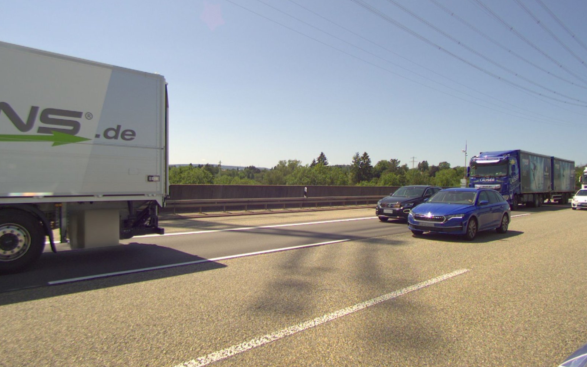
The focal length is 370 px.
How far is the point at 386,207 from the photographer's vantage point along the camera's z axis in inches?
605

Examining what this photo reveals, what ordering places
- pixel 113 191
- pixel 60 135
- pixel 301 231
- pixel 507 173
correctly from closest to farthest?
pixel 60 135 → pixel 113 191 → pixel 301 231 → pixel 507 173

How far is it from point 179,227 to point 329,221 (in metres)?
6.03

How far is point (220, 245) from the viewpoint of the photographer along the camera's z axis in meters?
8.92

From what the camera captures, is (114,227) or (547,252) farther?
(547,252)

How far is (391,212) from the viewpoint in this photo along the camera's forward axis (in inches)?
604

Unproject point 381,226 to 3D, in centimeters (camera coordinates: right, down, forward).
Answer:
(315, 151, 1346)

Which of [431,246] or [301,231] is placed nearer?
[431,246]

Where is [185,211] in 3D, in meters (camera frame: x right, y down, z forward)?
(-5.12, 1.28, 17.10)

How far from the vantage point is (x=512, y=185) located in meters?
24.1

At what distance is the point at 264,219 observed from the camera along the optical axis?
634 inches

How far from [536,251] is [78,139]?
9.96 m

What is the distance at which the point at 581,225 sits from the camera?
49.5 feet

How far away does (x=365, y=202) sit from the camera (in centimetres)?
2737

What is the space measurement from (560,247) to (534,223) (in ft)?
23.4

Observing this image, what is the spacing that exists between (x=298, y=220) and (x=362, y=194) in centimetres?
1280

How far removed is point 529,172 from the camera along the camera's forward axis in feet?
86.6

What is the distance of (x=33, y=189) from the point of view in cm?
613

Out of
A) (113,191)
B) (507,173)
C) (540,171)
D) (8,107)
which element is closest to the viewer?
(8,107)

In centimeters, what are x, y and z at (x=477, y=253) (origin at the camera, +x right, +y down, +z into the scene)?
(407, 149, 837)

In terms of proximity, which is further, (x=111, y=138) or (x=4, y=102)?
(x=111, y=138)

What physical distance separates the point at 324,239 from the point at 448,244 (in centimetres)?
314

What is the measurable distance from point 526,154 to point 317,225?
19657 mm
